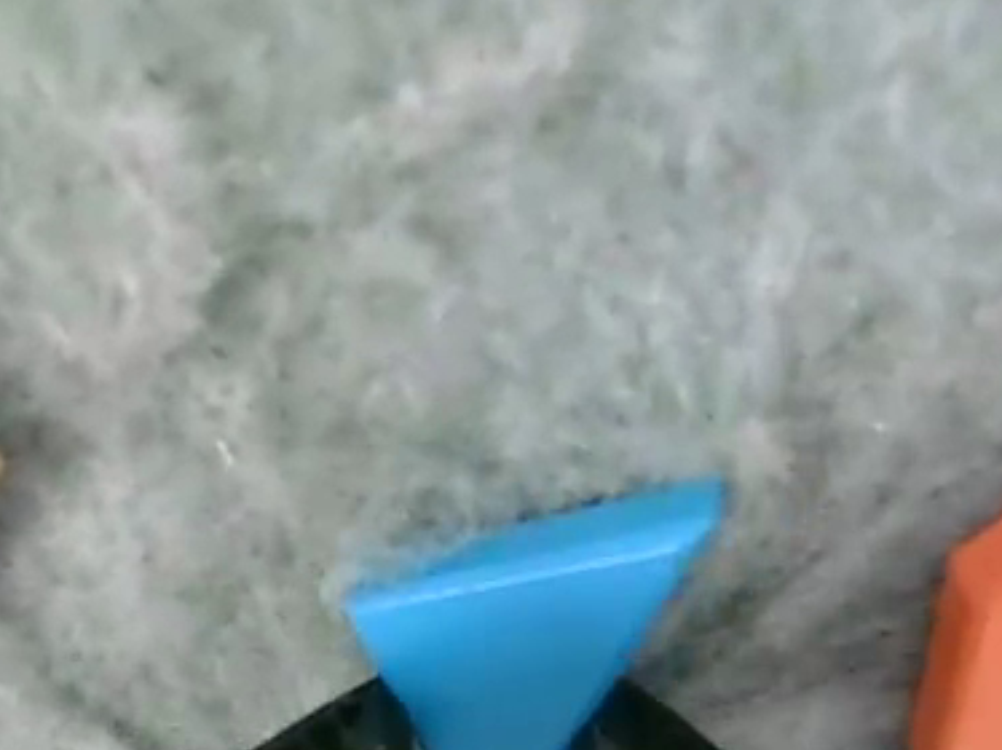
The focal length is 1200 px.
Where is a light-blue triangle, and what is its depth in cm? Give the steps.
Pixel: (505, 638)
Opposite edges: (436, 563), (616, 679)
Size in pixels = sqrt((616 - 436)^2 + (679 - 563)^2) = 214 px
Real size ≈ 1.9 cm
Depth = focal length * real size / size in pixels = 1200 * 1.9 / 214 = 10.7 cm
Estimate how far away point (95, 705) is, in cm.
12.1
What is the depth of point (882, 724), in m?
0.12
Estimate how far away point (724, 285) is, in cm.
9.4
